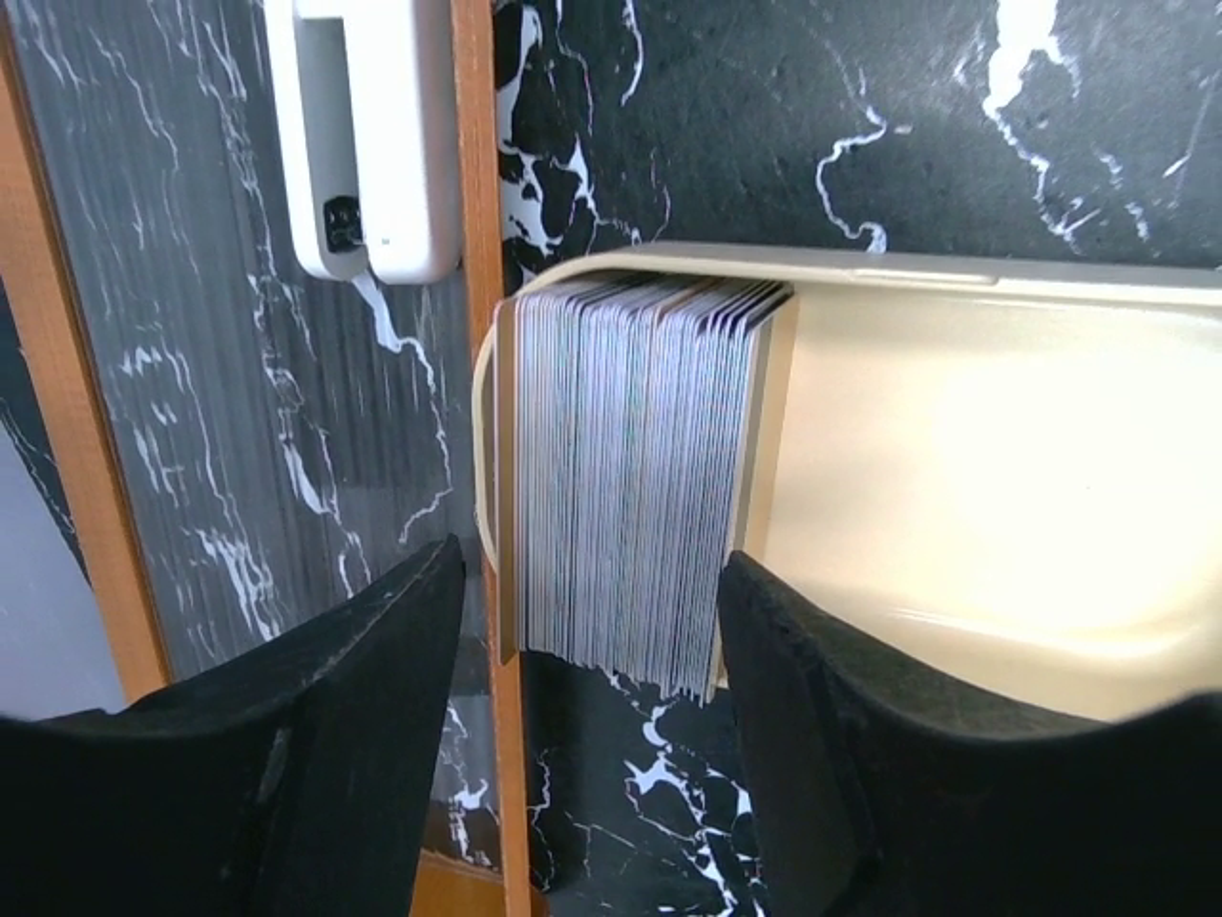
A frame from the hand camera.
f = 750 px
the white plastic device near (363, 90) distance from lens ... 17.5 cm
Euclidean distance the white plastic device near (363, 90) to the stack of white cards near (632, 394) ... 10.1 cm
